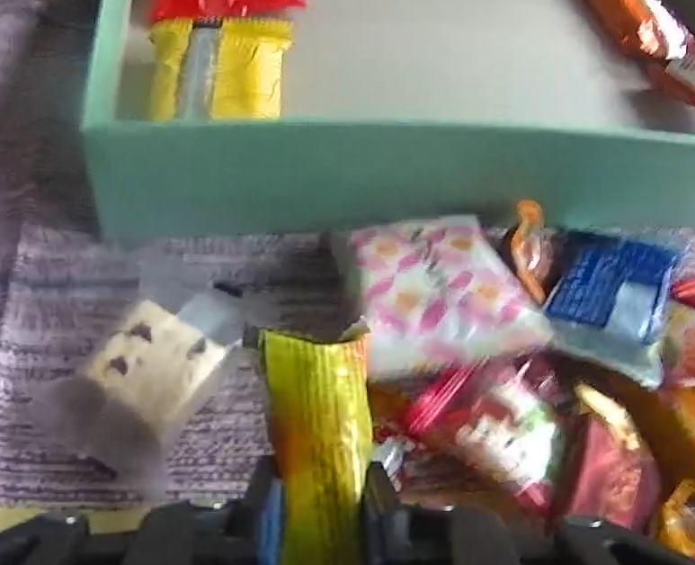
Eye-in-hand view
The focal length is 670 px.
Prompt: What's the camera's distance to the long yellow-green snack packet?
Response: 13.3 cm

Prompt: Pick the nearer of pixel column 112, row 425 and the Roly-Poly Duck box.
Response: Not in view

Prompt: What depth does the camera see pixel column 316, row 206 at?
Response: 24.6 cm

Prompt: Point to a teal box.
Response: column 452, row 177

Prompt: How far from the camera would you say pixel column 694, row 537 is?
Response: 18.6 cm

